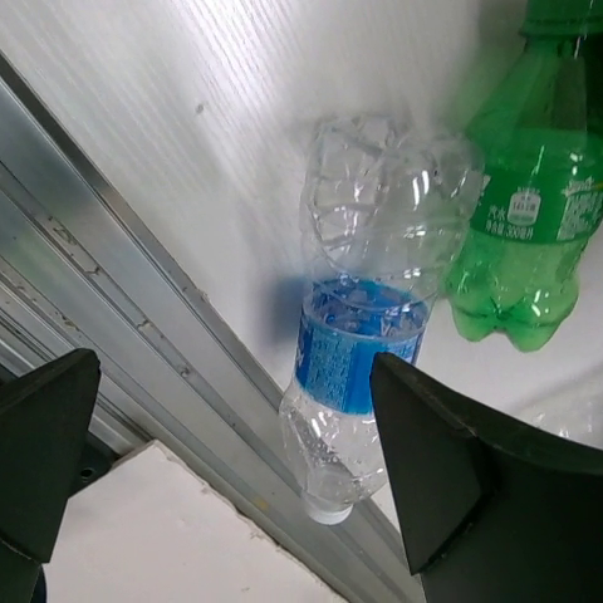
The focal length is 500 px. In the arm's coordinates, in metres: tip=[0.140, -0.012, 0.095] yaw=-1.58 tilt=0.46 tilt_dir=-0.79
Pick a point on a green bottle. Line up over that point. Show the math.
Green bottle: pixel (548, 132)
Going straight down, the gripper lands at: (174, 244)
Gap right in the picture ≈ 0.142 m
Gap up in the picture ≈ 0.049 m
Picture right, in the arm's axes = (cos(yaw), sin(yaw)) = (cos(-1.58), sin(-1.58)) = (-0.009, -1.000)
Picture up, in the arm's axes = (-sin(yaw), cos(yaw)) = (1.000, -0.009)
Move = gap right × picture right + gap up × picture up = 0.142 × (-0.009, -1.000) + 0.049 × (1.000, -0.009) = (0.048, -0.142) m
New position = tip + move = (0.140, -0.012) + (0.048, -0.142) = (0.188, -0.154) m
Length of the move = √(0.048² + (-0.142)²) = 0.150 m
Lined up already (within 0.02 m)? 0.150 ≥ 0.02, so no
